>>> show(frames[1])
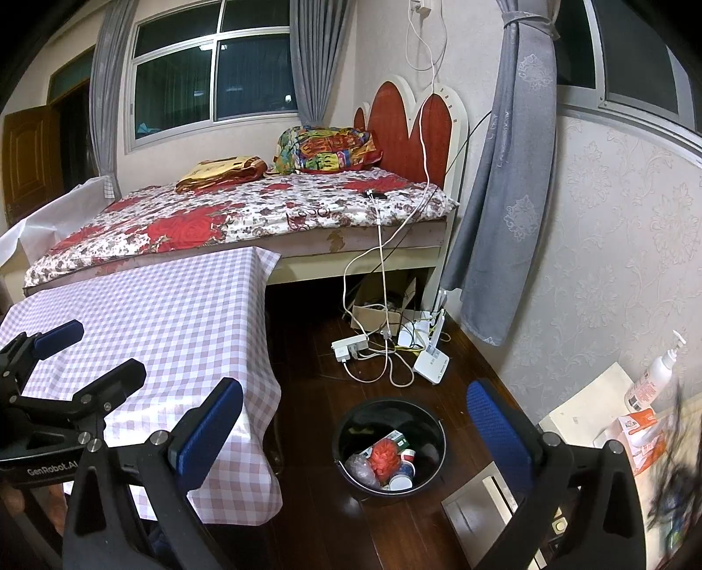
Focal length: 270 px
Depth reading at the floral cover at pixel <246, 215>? About 764 mm.
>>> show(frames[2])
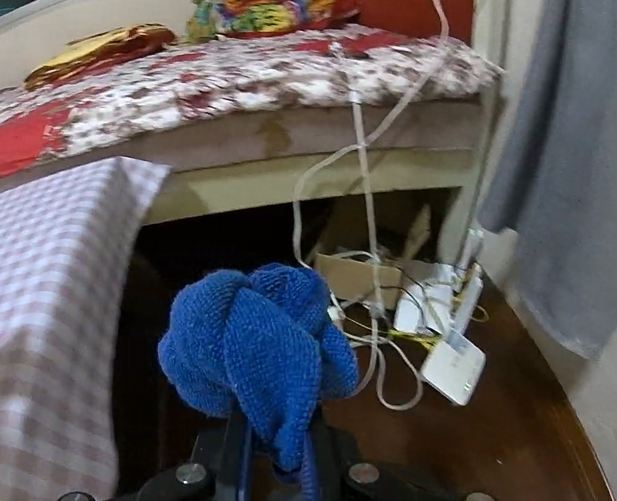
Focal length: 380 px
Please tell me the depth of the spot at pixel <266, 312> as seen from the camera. About 102 mm.
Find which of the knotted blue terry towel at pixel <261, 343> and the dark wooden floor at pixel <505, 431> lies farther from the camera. The dark wooden floor.
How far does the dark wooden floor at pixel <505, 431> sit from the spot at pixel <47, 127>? About 1018 mm.
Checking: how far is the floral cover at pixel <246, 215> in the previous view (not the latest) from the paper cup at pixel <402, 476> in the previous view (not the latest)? About 836 mm.
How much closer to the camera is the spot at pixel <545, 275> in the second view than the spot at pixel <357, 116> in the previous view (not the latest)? 1283 mm.
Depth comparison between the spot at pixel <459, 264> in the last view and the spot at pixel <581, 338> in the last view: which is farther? The spot at pixel <459, 264> in the last view.
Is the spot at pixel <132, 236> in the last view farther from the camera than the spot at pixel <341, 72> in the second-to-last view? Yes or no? No.
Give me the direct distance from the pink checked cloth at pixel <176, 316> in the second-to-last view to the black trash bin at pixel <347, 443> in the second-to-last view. About 474 mm.
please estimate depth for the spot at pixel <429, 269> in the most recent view About 935 mm.
